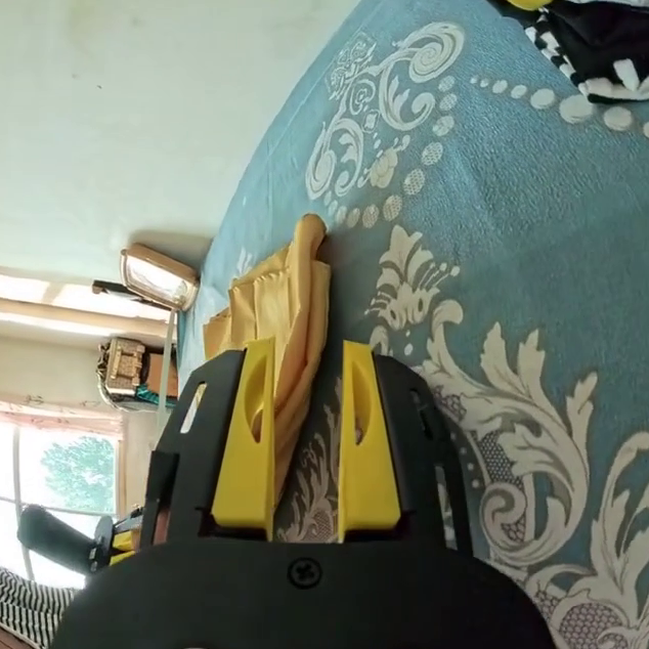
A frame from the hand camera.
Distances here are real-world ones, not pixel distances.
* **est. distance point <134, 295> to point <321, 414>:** 1.80 metres
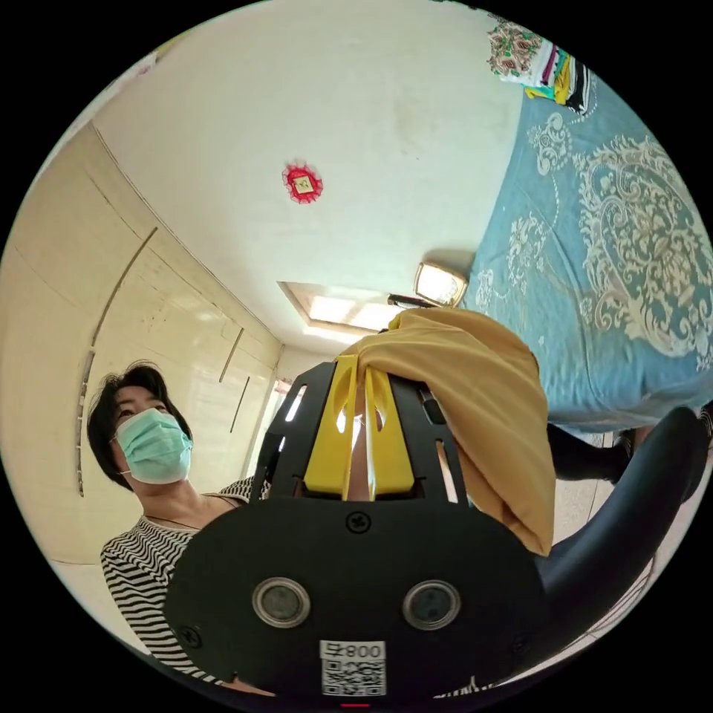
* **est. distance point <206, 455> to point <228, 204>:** 3.49 metres
